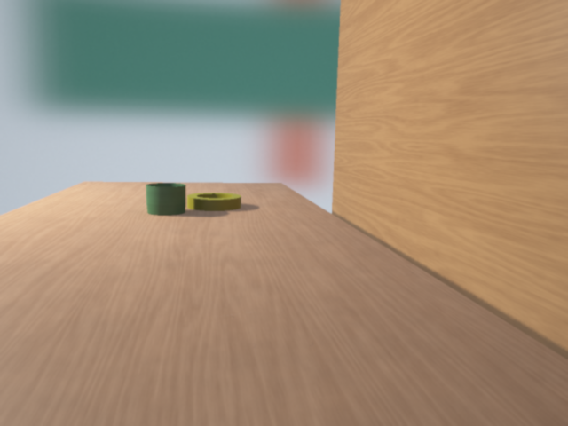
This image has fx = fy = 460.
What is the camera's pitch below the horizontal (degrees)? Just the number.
9

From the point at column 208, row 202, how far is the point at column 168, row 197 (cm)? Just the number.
9

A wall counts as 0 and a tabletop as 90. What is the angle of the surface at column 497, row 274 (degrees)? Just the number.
0

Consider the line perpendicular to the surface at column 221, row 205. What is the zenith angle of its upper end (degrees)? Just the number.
90

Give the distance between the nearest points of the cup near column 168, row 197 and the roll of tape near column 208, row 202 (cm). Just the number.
2

